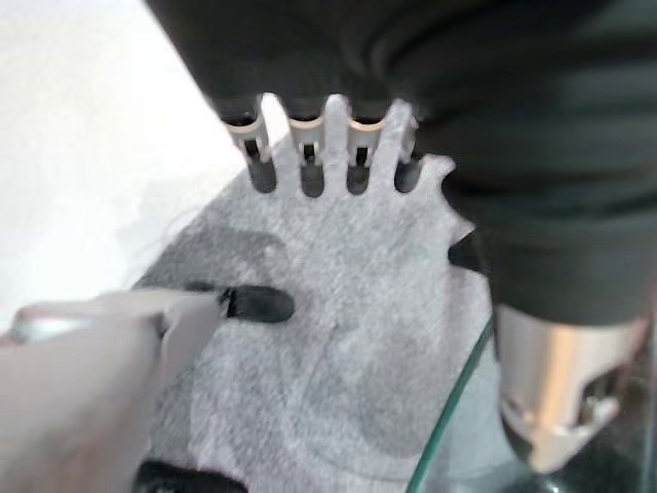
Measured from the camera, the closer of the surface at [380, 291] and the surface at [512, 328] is the surface at [512, 328].
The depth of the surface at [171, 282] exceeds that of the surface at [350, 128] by 46.9 cm.
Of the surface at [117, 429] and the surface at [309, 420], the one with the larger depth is the surface at [309, 420].
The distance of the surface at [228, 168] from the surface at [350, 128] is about 55.9 cm.
